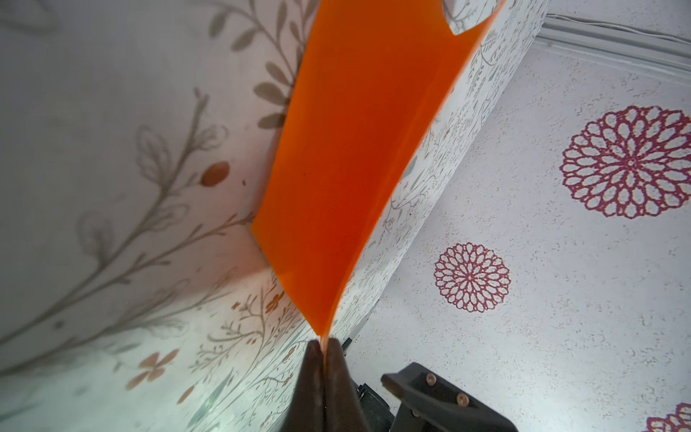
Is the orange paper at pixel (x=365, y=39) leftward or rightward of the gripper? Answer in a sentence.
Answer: To reach the orange paper at pixel (x=365, y=39), the hand has to go right.
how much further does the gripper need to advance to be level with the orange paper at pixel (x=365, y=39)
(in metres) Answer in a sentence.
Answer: The orange paper at pixel (x=365, y=39) lies ahead of the gripper tips, along the gripper axis, by 0.012 m.
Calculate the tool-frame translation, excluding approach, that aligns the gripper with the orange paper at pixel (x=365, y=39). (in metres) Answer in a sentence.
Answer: The in-plane displacement from the gripper axis to the orange paper at pixel (x=365, y=39) amounts to 0.011 m right and 0.097 m up.
